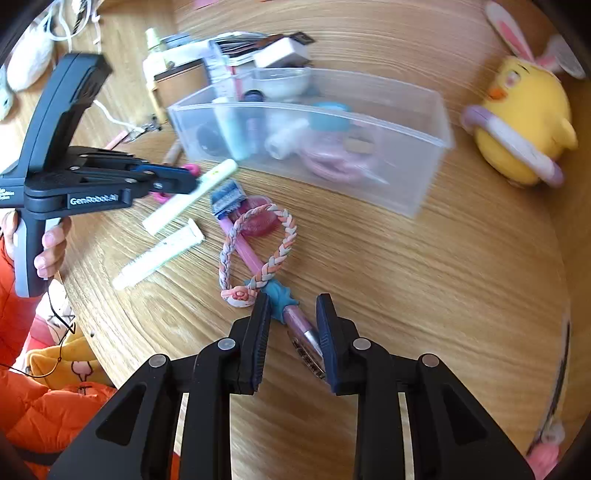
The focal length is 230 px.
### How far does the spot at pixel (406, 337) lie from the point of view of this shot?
~11.2 cm

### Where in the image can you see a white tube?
(159, 255)

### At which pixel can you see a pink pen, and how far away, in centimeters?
(300, 324), 11.5 cm

